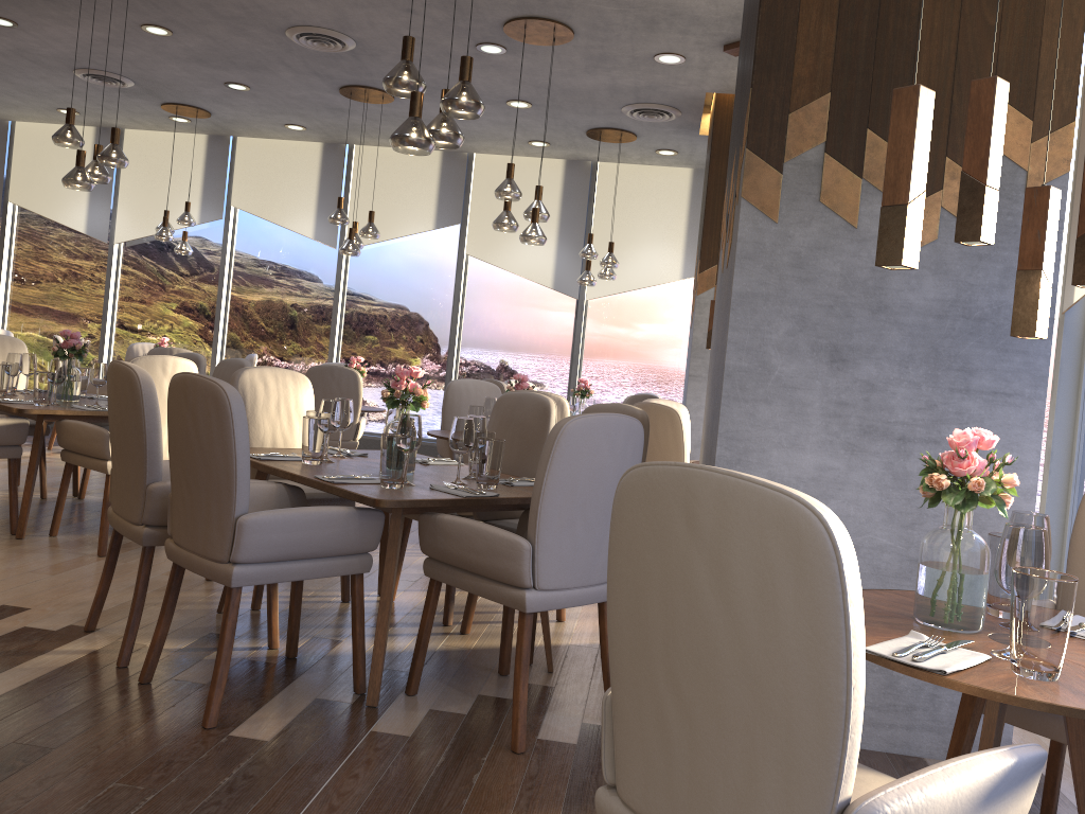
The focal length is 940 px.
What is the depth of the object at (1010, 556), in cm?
173.5
